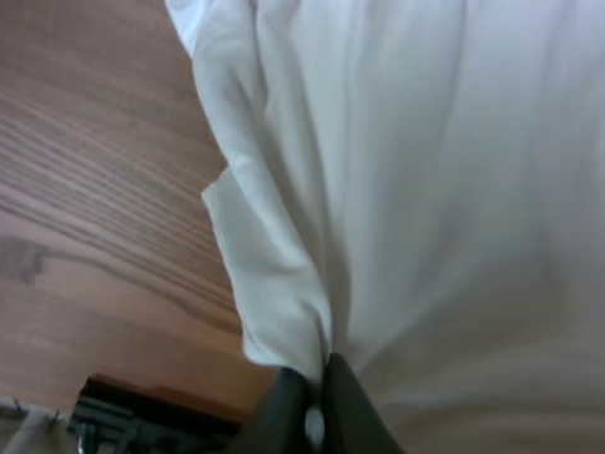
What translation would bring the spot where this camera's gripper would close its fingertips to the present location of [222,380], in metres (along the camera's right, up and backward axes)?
(-0.079, -0.113, -0.299)

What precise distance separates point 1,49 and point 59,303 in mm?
198

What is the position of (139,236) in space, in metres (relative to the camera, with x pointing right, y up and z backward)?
(-0.127, -0.007, -0.323)

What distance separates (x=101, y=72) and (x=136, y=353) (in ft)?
0.80

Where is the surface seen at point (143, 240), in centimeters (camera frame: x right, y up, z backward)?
(-12.5, -1.0, -32.5)

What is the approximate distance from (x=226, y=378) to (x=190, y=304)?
91mm

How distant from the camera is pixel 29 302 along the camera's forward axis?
352 mm

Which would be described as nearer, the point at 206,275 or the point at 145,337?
the point at 206,275

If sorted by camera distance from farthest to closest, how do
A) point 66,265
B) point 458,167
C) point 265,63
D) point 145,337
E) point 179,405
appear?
point 179,405
point 145,337
point 66,265
point 458,167
point 265,63

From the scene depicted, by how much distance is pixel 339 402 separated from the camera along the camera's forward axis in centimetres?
6.9

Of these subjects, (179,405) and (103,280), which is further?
(179,405)

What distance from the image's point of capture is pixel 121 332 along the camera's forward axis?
14.44 inches

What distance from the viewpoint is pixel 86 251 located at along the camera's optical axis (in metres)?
0.33

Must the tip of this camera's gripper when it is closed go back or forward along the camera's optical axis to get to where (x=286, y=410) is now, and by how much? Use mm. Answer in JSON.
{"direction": "back", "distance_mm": 28}

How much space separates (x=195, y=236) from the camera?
0.32 metres

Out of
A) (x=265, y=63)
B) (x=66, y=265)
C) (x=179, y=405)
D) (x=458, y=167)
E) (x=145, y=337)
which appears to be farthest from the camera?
(x=179, y=405)

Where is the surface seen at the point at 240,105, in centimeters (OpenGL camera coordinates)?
(-3.8, 7.4, -25.2)

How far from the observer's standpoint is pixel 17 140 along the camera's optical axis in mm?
290

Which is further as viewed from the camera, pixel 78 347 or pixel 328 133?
pixel 78 347

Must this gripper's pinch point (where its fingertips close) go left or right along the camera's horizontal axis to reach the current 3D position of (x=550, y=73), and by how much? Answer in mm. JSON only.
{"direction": "right", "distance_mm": 156}

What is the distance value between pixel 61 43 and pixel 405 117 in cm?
22.4

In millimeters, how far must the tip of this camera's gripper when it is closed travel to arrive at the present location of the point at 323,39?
210

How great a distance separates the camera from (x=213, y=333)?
1.207 ft

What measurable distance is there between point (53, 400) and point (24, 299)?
12.2 cm

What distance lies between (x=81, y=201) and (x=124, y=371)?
173mm

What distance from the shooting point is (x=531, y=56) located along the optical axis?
249 millimetres

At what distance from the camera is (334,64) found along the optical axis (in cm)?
25.0
